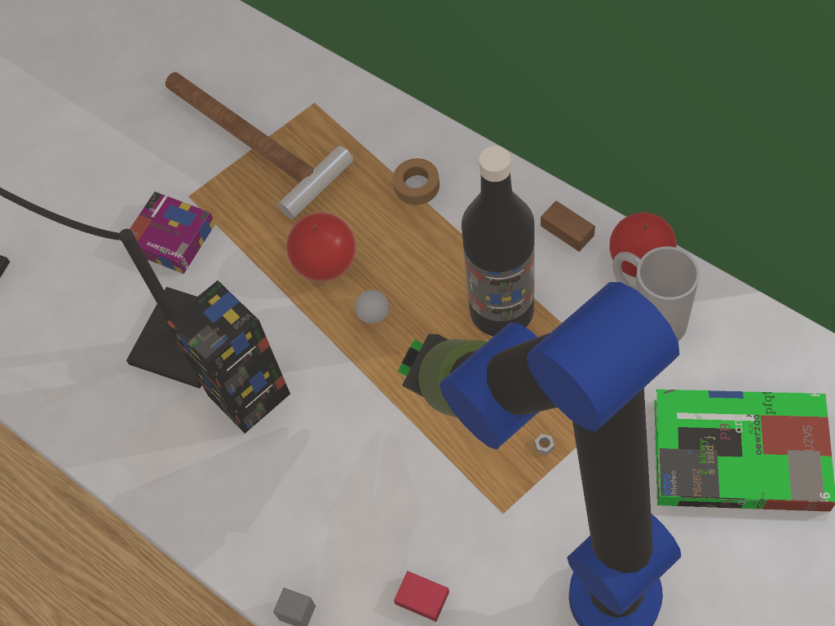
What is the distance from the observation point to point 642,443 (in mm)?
901

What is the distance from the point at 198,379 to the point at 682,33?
77.8 cm

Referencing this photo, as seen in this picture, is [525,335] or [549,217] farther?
[549,217]

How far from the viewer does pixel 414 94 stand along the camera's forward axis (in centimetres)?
218.5

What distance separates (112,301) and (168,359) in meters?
0.12

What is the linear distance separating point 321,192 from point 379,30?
670 mm

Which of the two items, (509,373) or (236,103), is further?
(236,103)

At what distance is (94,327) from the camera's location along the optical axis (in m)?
1.45

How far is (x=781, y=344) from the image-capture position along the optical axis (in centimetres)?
136.3

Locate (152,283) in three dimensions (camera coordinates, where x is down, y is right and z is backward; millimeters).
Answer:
(-32, -287, -1300)

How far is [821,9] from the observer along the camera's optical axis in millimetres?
1403

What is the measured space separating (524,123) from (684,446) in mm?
871

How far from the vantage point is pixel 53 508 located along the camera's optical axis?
7.240ft

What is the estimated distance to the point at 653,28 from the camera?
1620 millimetres

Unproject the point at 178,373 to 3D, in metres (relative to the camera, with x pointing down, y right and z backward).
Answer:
(0.070, -0.277, -1.393)

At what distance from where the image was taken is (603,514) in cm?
98.2

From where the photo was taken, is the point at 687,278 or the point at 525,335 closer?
the point at 525,335

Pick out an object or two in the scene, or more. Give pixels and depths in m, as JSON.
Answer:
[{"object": "book", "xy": [744, 450], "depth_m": 1.277}]
